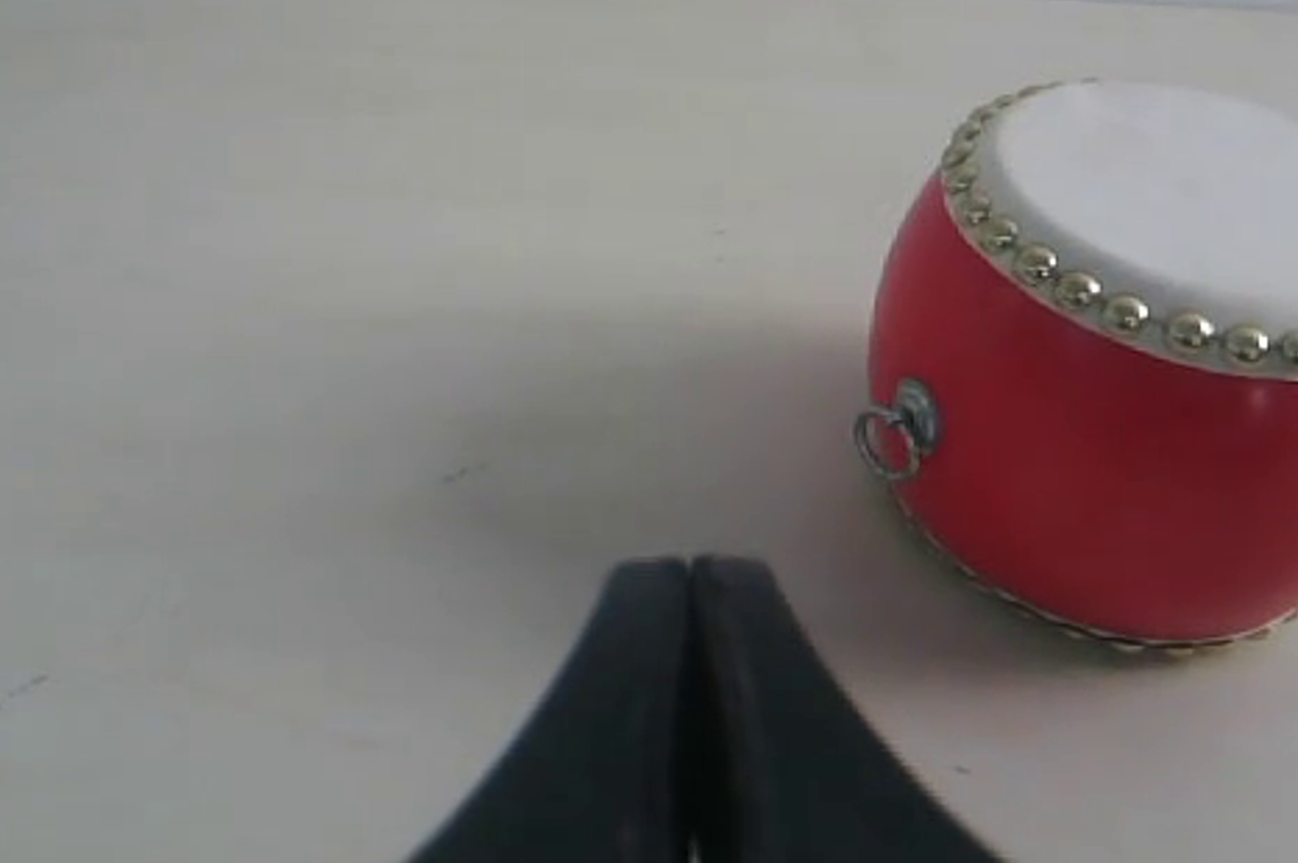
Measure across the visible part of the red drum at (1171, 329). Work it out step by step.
Real span ≈ 14.2 cm
Edge pixels: (1040, 613), (1272, 113)
Span in pixels = √((1272 − 1040)² + (613 − 113)²) = 551 px
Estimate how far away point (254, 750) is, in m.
0.300
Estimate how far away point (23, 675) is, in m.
0.310
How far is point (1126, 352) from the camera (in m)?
0.290
